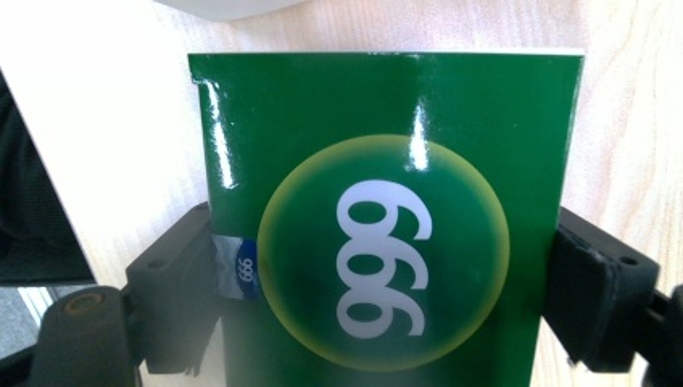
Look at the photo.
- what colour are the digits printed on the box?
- The digits are white.
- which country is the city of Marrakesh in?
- Morocco
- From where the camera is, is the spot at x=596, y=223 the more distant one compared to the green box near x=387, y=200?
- yep
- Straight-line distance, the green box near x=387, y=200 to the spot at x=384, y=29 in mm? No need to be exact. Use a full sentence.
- The actual distance between the green box near x=387, y=200 and the spot at x=384, y=29 is close to 94 millimetres.
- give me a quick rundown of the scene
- A glossy green box with a round emblem and large numerals sits between two black gripper jaws. Behind it is a pale wood-grain surface. Something black is partly visible at the left edge.
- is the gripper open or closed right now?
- Open, jaws around the box
